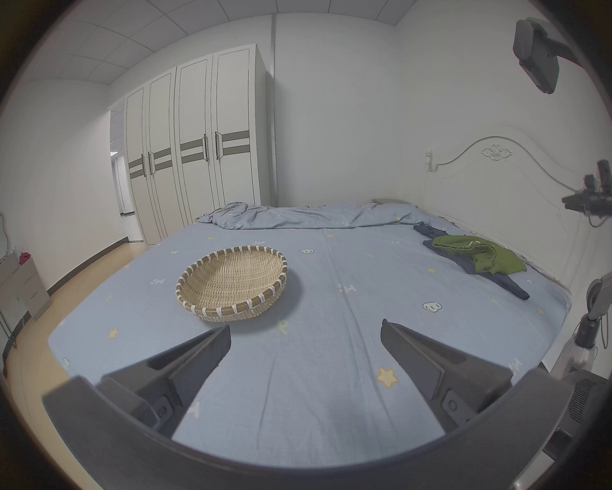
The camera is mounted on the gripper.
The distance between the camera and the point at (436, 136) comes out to 1.06 metres.
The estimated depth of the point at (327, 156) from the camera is 1.70 metres.
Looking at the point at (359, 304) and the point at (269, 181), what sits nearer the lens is the point at (359, 304).
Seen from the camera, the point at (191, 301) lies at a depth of 0.33 metres.
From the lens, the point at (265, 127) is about 1.41 metres away.
